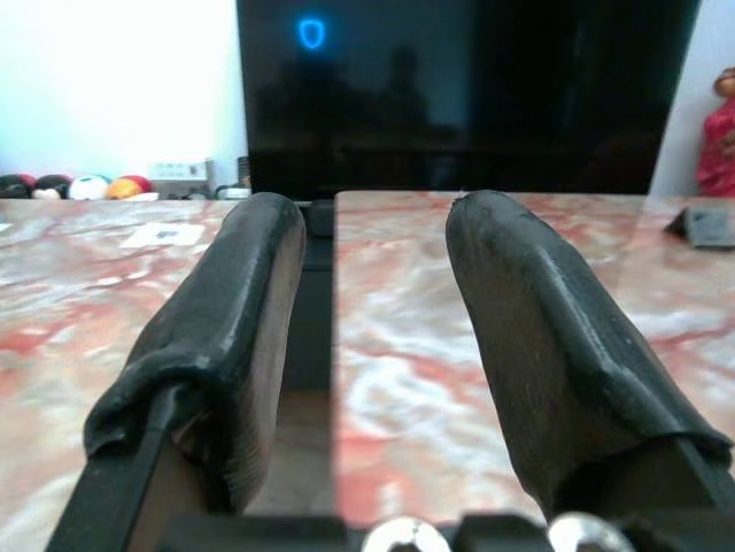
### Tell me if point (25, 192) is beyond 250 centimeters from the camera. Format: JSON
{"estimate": false}

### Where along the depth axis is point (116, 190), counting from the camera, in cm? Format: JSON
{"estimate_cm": 101.4}

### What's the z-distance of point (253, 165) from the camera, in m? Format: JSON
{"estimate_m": 1.067}

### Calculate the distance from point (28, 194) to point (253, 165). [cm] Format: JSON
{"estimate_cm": 50.3}

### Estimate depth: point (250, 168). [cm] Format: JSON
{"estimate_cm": 107.0}

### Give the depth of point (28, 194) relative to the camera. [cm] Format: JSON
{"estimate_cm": 103.0}

